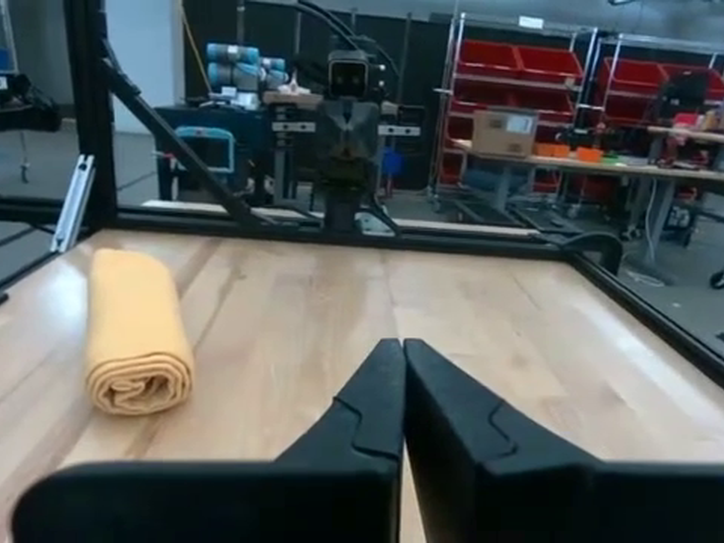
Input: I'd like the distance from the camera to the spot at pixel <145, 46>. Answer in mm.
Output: 4336 mm.
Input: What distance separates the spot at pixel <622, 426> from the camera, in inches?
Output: 15.4 in.
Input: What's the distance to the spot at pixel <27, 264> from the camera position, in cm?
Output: 56.7 cm.
